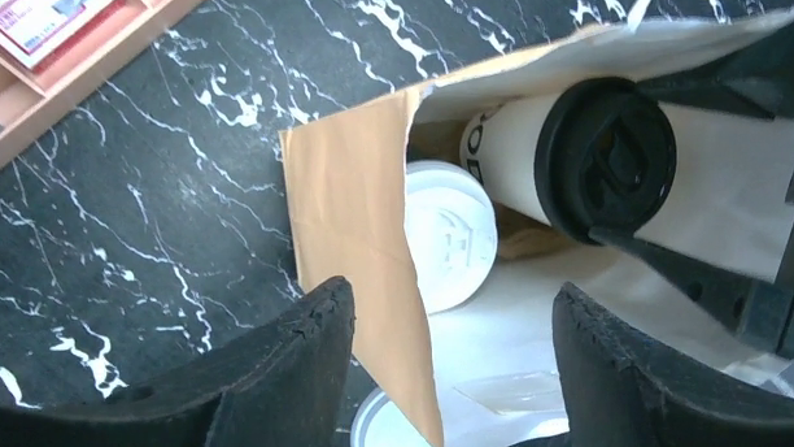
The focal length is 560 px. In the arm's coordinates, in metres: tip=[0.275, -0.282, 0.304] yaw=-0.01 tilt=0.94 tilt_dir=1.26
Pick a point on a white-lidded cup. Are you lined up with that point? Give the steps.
White-lidded cup: at (448, 207)
Spot straight below the gripper: (309, 245)
Error right in the picture ~ 0.054 m
Error up in the picture ~ 0.025 m
Picture right, in the arm's axes = (cos(yaw), sin(yaw)) = (cos(-0.01), sin(-0.01)) = (1.000, -0.010)
Picture up, in the arm's axes = (-sin(yaw), cos(yaw)) = (0.010, 1.000)
Move = error right * picture right + error up * picture up = 0.054 * (1.000, -0.010) + 0.025 * (0.010, 1.000) = (0.054, 0.024) m
Target = tip + move = (0.275, -0.282) + (0.054, 0.024) = (0.329, -0.258) m
Length of the move = sqrt(0.054**2 + 0.024**2) = 0.059 m
Lined up (within 0.02 m)? 0.059 >= 0.02, so no
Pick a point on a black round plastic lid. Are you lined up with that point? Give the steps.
Black round plastic lid: at (605, 155)
Spot straight below the gripper: (309, 245)
Error right in the picture ~ 0.118 m
Error up in the picture ~ 0.050 m
Picture right, in the arm's axes = (cos(yaw), sin(yaw)) = (cos(-0.01), sin(-0.01)) = (1.000, -0.010)
Picture up, in the arm's axes = (-sin(yaw), cos(yaw)) = (0.010, 1.000)
Move = error right * picture right + error up * picture up = 0.118 * (1.000, -0.010) + 0.050 * (0.010, 1.000) = (0.118, 0.049) m
Target = tip + move = (0.275, -0.282) + (0.118, 0.049) = (0.393, -0.233) m
Length of the move = sqrt(0.118**2 + 0.049**2) = 0.128 m
Lined up (within 0.02 m)? 0.128 >= 0.02, so no
